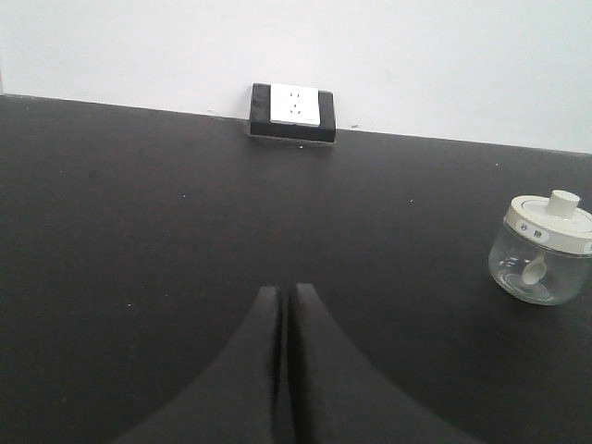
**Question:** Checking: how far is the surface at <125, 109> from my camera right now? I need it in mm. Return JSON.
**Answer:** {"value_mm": 807}

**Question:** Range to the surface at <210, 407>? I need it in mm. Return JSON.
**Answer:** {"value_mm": 65}

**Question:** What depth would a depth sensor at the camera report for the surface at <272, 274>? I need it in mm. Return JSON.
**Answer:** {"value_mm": 408}

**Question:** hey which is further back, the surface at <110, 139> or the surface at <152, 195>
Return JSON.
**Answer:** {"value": "surface at <110, 139>"}

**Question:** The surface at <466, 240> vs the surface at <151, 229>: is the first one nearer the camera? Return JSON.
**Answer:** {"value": false}

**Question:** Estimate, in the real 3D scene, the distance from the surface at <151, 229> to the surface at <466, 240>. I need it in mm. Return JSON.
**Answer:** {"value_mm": 352}

